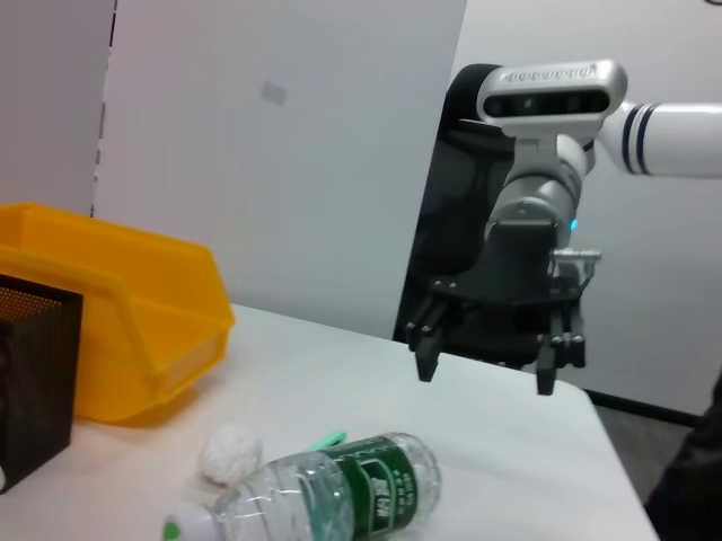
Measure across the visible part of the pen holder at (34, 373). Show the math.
True span ≈ 11.7 cm
Edge pixels: (41, 285), (41, 466)
Span in pixels = 466 - 285 = 181 px
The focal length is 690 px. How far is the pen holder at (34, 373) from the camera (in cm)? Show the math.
Distance = focal length · true span / span in pixels = 690 · 11.7 / 181 = 44.6 cm
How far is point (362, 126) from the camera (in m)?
0.822
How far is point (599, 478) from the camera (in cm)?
58.5
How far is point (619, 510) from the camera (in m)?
0.540
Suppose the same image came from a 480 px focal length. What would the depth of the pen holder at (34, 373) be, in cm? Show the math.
Distance = focal length · true span / span in pixels = 480 · 11.7 / 181 = 31.0 cm
